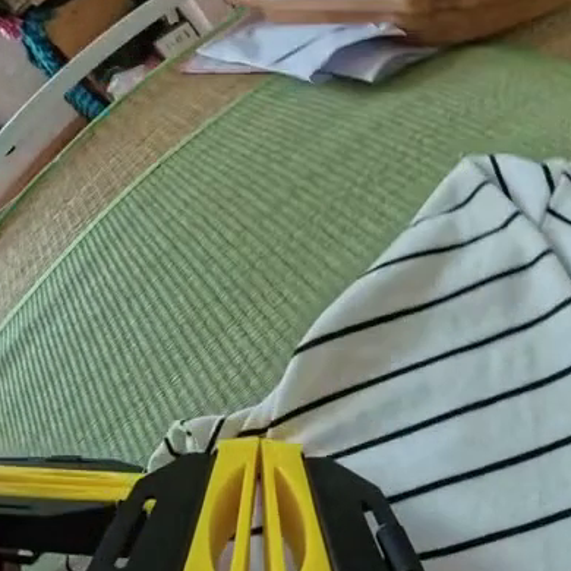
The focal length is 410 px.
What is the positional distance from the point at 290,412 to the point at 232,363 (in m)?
0.065

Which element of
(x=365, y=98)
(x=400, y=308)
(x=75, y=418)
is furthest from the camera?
(x=365, y=98)

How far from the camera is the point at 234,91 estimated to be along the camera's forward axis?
1.722 feet

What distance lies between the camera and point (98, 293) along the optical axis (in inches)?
14.97

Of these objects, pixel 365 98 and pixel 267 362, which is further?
pixel 365 98

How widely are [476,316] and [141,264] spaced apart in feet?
0.936

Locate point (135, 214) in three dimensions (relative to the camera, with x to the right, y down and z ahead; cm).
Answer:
(-15.4, -8.2, 43.2)

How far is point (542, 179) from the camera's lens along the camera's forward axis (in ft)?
0.797

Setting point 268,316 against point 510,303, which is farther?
point 268,316

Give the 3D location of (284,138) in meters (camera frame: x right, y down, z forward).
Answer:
(0.001, -0.141, 0.397)

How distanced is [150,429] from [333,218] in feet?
0.648

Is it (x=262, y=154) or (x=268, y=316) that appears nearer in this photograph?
(x=268, y=316)

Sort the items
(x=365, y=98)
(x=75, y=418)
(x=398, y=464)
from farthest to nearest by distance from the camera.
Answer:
(x=365, y=98), (x=75, y=418), (x=398, y=464)

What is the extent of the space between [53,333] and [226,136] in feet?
0.887

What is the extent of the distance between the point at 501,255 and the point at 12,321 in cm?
49.9

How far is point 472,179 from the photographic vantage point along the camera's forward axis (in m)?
0.265

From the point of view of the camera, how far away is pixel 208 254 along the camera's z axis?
1.113 feet

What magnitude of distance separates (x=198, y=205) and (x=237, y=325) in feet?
0.504

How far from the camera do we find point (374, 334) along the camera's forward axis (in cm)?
21.9

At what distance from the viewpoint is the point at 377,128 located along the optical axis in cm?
35.2

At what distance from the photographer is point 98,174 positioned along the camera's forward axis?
55.9cm

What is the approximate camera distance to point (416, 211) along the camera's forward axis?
280 millimetres

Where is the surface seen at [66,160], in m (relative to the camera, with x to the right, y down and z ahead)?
(-0.359, -0.242, 0.667)
